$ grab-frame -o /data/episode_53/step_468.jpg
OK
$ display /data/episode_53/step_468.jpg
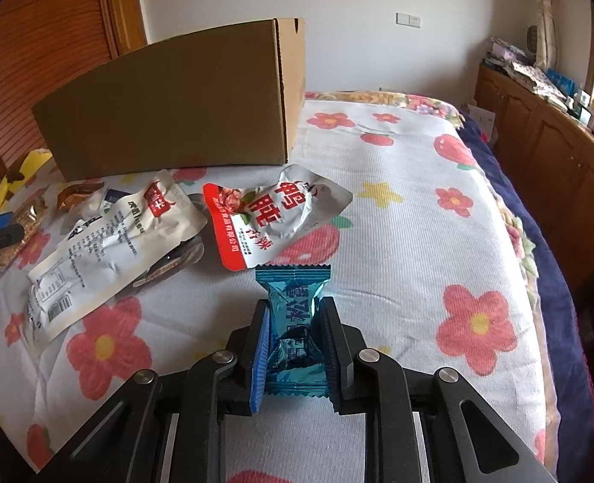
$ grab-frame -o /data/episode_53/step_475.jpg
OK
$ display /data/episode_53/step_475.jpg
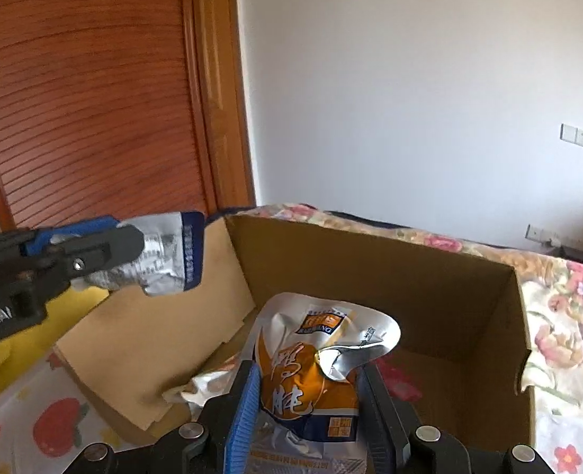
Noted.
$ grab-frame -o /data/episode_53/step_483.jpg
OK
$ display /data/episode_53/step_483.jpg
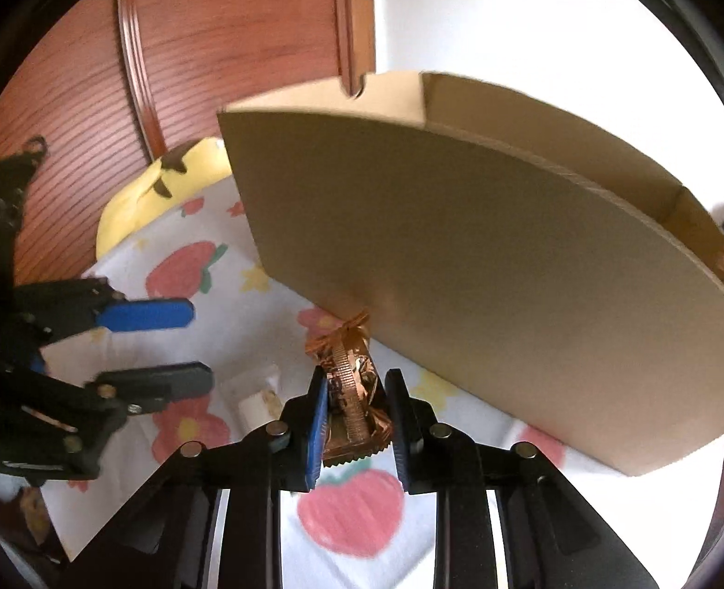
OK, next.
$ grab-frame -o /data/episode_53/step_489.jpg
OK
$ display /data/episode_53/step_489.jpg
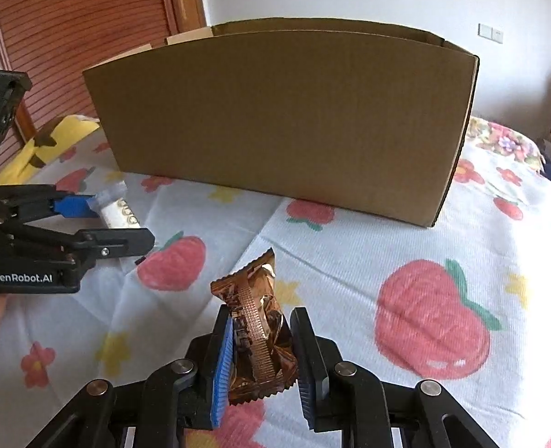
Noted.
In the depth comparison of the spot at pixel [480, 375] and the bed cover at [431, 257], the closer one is the spot at pixel [480, 375].
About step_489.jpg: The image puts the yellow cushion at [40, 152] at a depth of 48.5 cm.
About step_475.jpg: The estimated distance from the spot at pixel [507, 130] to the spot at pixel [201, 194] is 145.8 cm.
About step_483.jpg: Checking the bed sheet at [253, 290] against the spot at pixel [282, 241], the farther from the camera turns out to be the bed sheet at [253, 290].
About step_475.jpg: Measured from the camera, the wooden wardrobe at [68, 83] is 59.4 cm away.
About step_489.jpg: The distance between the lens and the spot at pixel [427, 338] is 12.3 cm.
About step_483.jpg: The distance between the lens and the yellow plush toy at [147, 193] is 44.1 cm.
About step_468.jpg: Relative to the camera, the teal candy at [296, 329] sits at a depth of 10.3 cm.
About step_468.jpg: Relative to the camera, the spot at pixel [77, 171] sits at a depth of 22.7 cm.
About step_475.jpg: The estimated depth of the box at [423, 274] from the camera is 27.0 cm.
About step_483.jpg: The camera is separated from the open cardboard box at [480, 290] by 8.7 cm.
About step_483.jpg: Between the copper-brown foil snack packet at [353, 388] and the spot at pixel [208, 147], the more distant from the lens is the spot at pixel [208, 147].
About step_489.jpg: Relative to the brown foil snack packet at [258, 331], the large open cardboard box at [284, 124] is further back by 6.6 cm.
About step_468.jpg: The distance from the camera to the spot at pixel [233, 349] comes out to 8.3 cm.
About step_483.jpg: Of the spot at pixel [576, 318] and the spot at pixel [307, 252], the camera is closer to the spot at pixel [576, 318].
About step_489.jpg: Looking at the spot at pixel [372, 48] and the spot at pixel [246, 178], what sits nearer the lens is the spot at pixel [372, 48].
